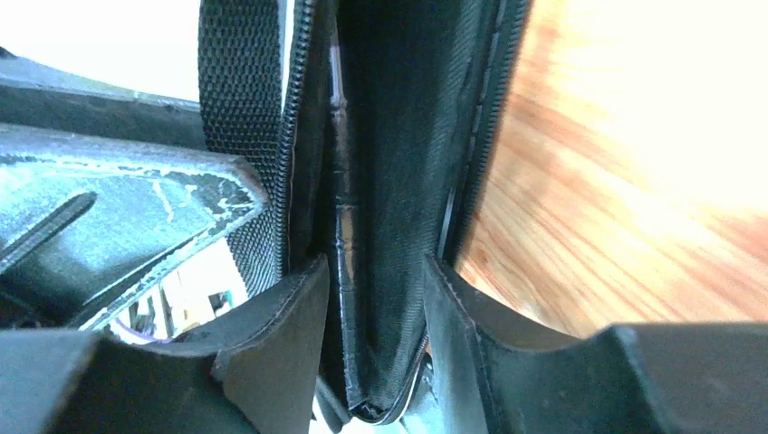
Euclidean distance, fingertips → the bag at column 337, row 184 (cm)?
Answer: 3.4
